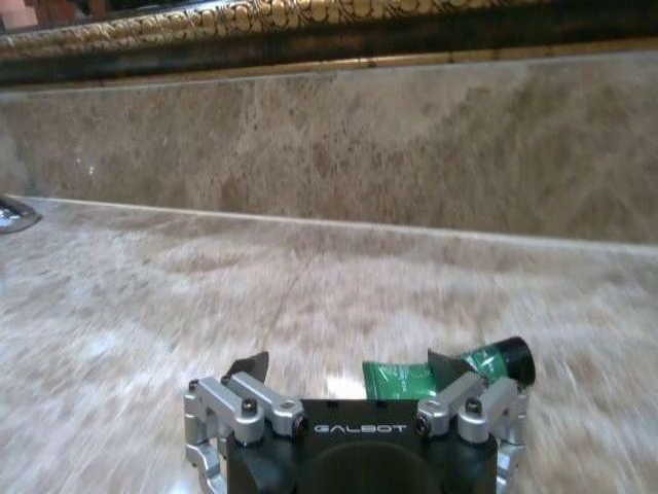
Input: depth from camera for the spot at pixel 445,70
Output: About 29.7 cm from the camera.
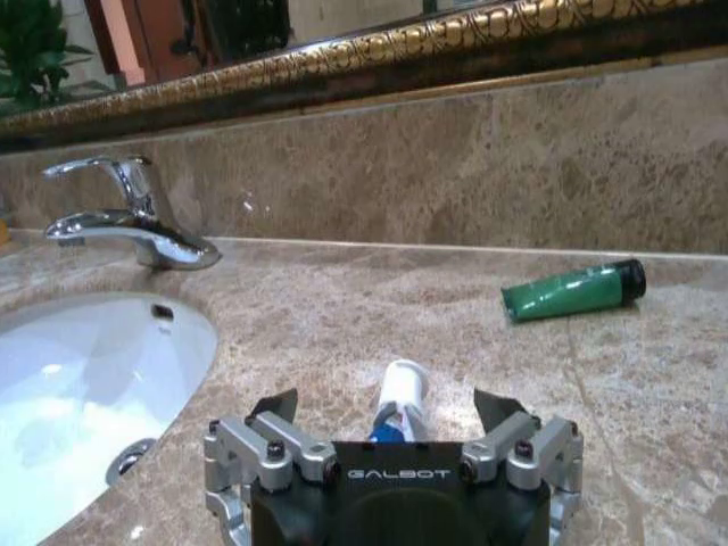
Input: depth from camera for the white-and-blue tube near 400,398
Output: About 21.4 cm from the camera.
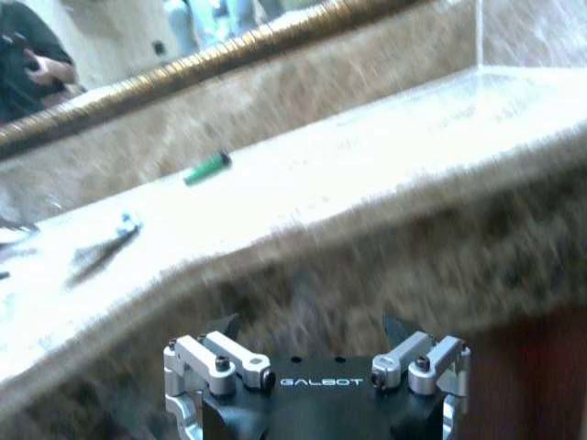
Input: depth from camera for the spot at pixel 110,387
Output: About 35.5 cm from the camera.
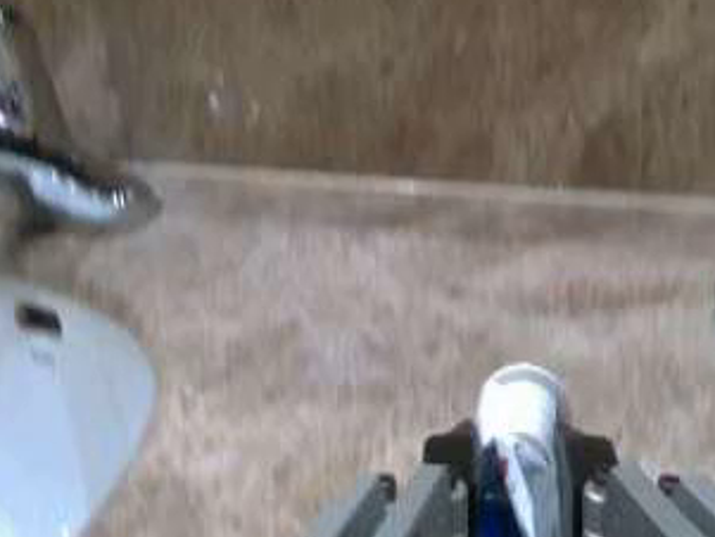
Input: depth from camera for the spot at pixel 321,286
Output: About 42.6 cm from the camera.
